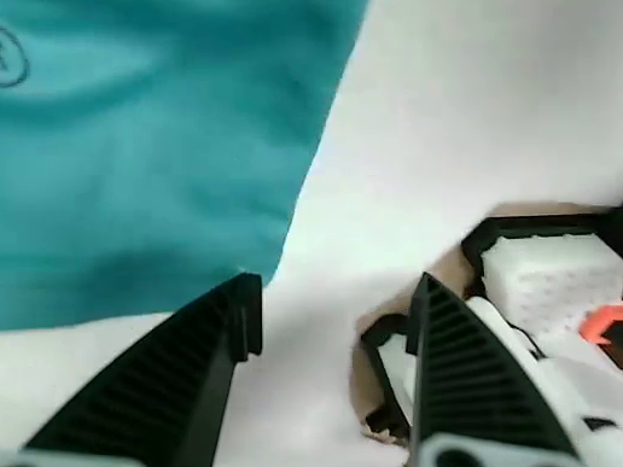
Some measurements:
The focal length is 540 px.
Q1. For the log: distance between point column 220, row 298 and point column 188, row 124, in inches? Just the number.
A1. 1.8

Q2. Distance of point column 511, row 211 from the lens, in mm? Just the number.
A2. 198

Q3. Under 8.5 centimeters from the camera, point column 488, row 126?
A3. nope

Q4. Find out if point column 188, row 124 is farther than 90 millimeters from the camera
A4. yep

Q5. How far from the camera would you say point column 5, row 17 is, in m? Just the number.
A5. 0.109

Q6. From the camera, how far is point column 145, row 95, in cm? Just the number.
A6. 13.0

